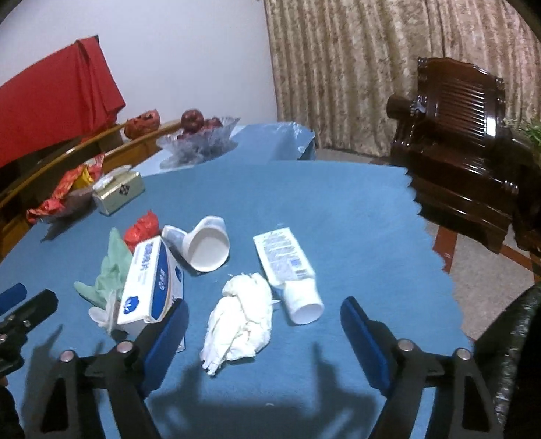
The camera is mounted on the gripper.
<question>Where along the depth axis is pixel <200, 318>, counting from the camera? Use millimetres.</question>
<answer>Approximately 186 mm.</answer>
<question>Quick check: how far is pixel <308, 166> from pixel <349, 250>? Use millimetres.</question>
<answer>Approximately 219 mm.</answer>
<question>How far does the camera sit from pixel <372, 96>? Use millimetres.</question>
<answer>Approximately 1651 mm.</answer>
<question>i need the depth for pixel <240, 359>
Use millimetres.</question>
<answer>Approximately 150 mm.</answer>
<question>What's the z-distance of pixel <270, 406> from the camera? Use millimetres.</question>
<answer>Approximately 115 mm.</answer>
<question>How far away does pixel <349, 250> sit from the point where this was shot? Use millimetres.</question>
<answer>Approximately 238 mm.</answer>
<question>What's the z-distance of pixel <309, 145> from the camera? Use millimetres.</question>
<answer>Approximately 928 mm.</answer>
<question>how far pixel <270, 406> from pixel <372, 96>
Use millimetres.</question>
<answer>Approximately 2171 mm.</answer>
